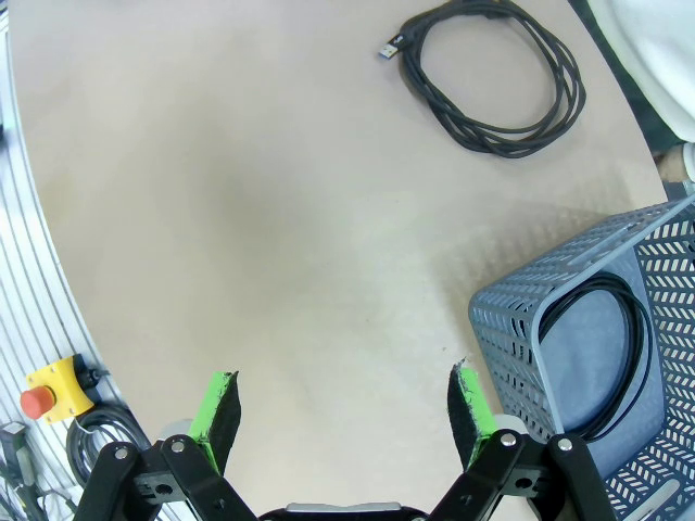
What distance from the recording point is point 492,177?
321 mm

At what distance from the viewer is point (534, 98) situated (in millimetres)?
321

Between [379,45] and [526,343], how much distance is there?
0.892 ft

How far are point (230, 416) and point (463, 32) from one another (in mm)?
366

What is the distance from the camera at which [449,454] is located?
0.33 meters

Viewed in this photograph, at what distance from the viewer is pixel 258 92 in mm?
304

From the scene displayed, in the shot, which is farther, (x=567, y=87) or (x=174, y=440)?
(x=567, y=87)

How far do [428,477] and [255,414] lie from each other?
0.556 feet

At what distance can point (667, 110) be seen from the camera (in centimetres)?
33.3

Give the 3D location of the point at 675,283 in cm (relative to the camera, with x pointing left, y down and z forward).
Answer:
(-32.0, 1.4, 28.8)

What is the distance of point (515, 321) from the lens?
0.23 m

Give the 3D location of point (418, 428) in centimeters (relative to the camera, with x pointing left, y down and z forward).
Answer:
(-6.2, 14.0, 32.4)

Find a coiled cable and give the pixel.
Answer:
[608,359]

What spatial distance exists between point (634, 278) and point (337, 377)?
31.8cm

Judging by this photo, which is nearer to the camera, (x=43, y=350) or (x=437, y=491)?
(x=437, y=491)

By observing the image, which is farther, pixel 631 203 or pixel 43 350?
pixel 43 350

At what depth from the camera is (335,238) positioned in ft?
1.03

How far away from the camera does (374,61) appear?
1.016 feet
